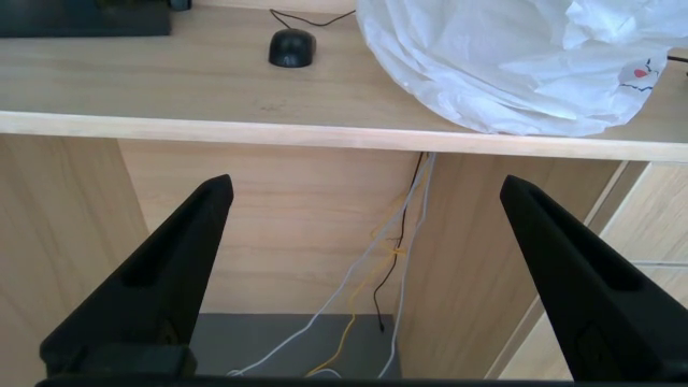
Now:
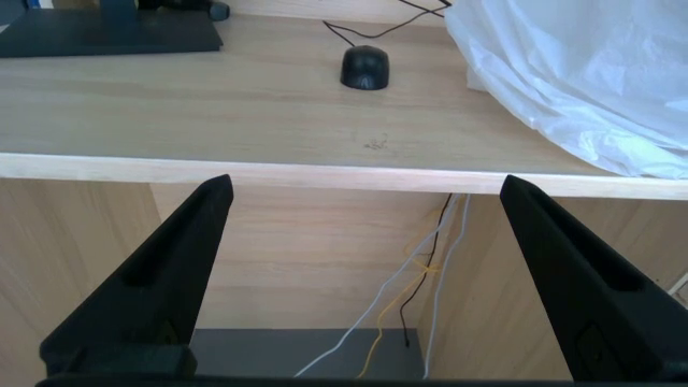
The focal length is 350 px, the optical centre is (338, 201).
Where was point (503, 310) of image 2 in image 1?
[454, 287]
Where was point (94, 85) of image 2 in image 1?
[46, 62]
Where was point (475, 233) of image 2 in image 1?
[435, 216]
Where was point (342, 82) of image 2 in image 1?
[269, 61]
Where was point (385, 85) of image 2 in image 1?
[308, 63]
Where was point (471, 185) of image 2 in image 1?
[347, 141]
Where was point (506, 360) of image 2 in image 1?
[456, 335]
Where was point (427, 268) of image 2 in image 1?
[395, 251]
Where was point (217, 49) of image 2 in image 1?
[167, 34]
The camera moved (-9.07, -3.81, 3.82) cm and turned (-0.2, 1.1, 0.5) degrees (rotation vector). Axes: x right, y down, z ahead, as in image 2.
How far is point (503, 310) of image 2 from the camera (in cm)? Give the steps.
Match in image 1: (454, 287)
Lens distortion: small
Without the rotation = (454, 287) rotated by (0.2, -1.1, -0.5) degrees = (447, 284)
Parallax in x = 447 - 503 = -56 px
Pixels from centre = 447 - 338 = 109 px
Depth = (focal length * move right - pixels from centre * move ahead) / parallax = (350 * (-9.07) - 109 * 3.82) / (-56) = (-3174.5 - 416.38) / (-56) = -3590.88 / (-56) = 64.1 cm
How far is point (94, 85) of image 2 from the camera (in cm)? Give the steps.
Match in image 1: (46, 62)
Lens distortion: small
Without the rotation = (46, 62) rotated by (0.2, -1.1, -0.5) degrees = (33, 61)
Parallax in x = 33 - 94 = -61 px
Pixels from centre = 33 - 338 = -305 px
Depth = (focal length * move right - pixels from centre * move ahead) / parallax = (350 * (-9.07) - (-305) * 3.82) / (-61) = (-3174.5 - (-1165.1)) / (-61) = -2009.4 / (-61) = 32.9 cm
